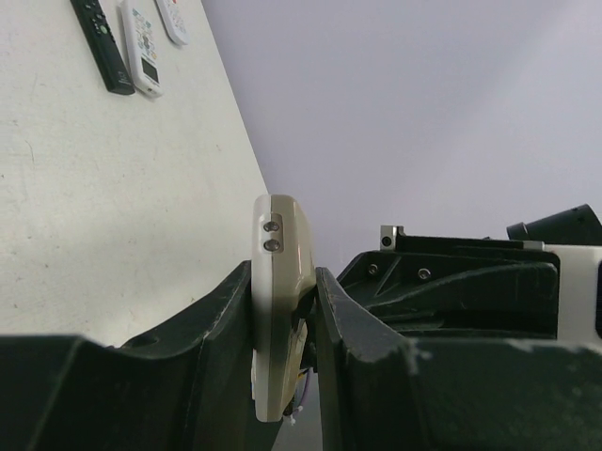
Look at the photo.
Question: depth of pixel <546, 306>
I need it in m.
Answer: Approx. 0.164m

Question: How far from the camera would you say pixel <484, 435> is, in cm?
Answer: Approx. 2.9cm

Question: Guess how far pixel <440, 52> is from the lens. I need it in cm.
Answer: Approx. 75.1cm

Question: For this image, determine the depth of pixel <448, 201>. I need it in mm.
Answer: Approx. 787mm

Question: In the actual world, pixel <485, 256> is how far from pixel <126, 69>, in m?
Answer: Approx. 0.447m

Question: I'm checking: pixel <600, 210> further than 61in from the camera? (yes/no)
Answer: No

